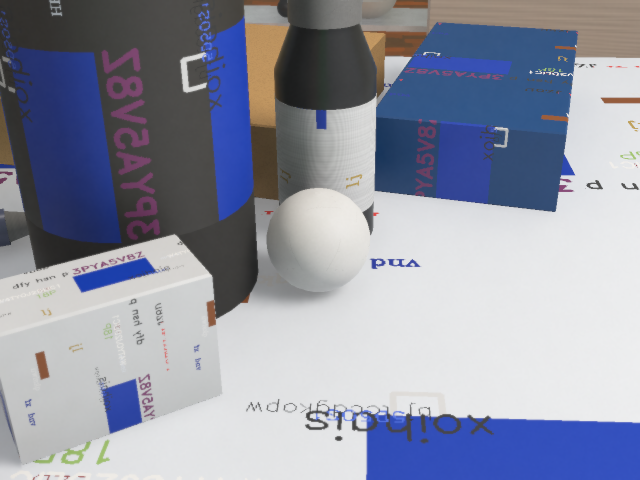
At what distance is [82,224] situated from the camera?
28.2 cm

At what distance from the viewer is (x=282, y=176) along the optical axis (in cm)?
35.4

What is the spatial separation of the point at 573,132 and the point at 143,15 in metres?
0.30

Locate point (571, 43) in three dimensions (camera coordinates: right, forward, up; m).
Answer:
(0.152, 0.497, 0.119)

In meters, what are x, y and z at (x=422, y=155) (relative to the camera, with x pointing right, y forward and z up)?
(0.049, 0.394, 0.040)

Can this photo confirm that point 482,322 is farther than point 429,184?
No

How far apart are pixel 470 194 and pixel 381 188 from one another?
0.144 ft

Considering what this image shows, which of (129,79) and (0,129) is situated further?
(0,129)

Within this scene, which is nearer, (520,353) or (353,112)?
(520,353)

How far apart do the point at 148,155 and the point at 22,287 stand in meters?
0.06

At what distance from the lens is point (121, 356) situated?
24.7 centimetres

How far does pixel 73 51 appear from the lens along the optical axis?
0.825ft

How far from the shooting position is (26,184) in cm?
28.9

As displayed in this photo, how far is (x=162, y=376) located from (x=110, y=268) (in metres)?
0.04

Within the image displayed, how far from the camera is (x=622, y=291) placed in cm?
32.7

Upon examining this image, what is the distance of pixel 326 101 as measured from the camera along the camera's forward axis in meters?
0.33

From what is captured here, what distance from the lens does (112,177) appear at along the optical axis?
0.891 ft

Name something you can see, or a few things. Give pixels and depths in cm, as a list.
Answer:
- box [105,345]: 24.2 cm
